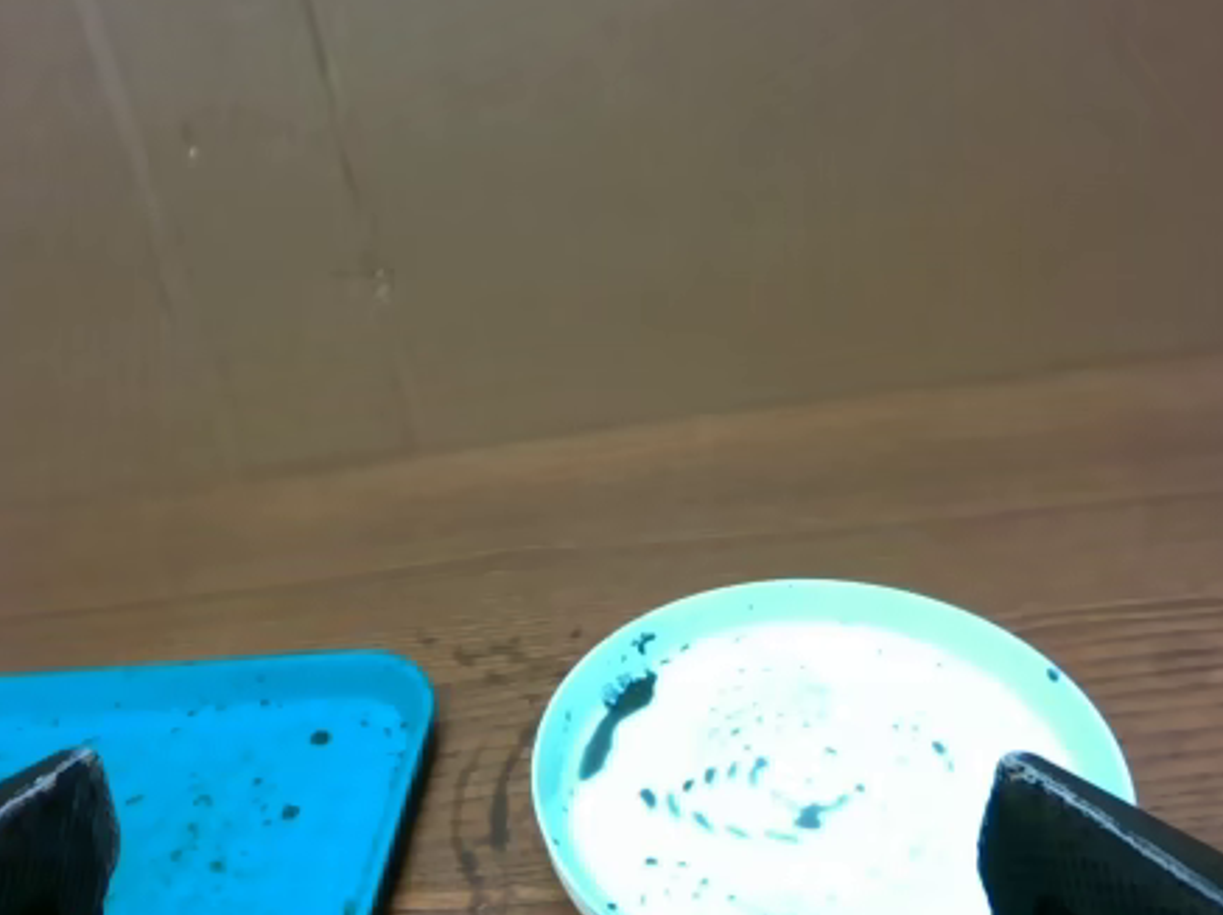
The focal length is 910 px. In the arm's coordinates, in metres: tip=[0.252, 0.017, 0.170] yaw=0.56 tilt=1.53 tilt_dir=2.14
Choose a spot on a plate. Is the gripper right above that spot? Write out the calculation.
Plate: at (779, 731)
Where the gripper would land: below the picture
Offset right in the picture ~ 0.055 m
Offset up in the picture ~ 0.182 m
Picture right, in the arm's axes = (cos(yaw), sin(yaw)) = (cos(0.56), sin(0.56)) = (0.847, 0.531)
Picture up, in the arm's axes = (-sin(yaw), cos(yaw)) = (-0.531, 0.847)
Move = offset right * picture right + offset up * picture up = 0.055 * (0.847, 0.531) + 0.182 * (-0.531, 0.847) = (-0.050, 0.183) m
Goal = tip + move = (0.252, 0.017) + (-0.050, 0.183) = (0.202, 0.200) m
Distance to move = sqrt((-0.050)**2 + 0.183**2) = 0.190 m
Lined up (within 0.02 m)? 0.190 >= 0.02, so no
